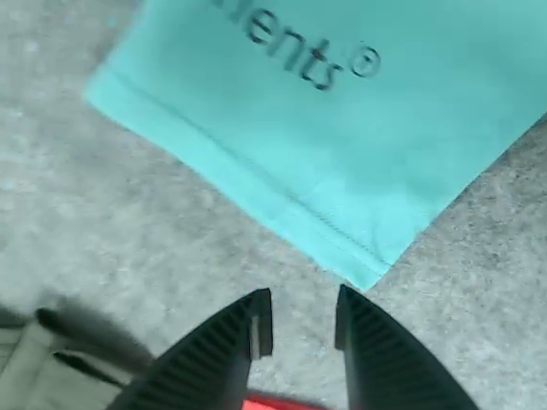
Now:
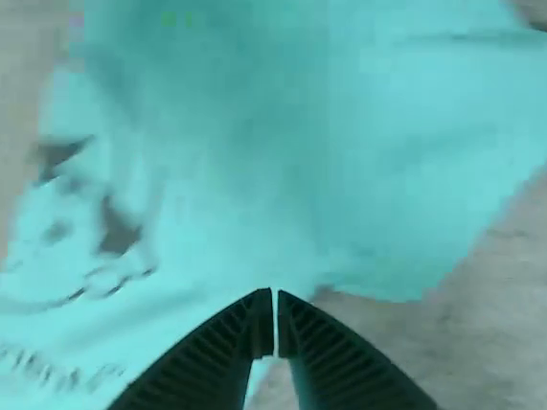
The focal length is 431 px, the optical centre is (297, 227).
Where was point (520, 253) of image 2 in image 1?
out of view
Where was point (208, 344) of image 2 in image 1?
on the gripper
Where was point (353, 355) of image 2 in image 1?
on the gripper
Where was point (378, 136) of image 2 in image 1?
out of view
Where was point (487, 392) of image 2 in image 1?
out of view
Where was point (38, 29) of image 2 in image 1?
out of view
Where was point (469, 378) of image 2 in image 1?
out of view
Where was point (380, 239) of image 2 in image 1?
out of view
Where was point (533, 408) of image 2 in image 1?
out of view
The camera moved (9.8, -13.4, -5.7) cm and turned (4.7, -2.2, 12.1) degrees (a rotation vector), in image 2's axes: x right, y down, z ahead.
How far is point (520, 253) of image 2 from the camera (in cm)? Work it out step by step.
Match in image 1: out of view, so can't triangulate
Estimated depth ≈ 21.2 cm
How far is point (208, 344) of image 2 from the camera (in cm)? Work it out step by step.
Match in image 1: it moves with the camera, so can't triangulate
Estimated depth ≈ 10.5 cm
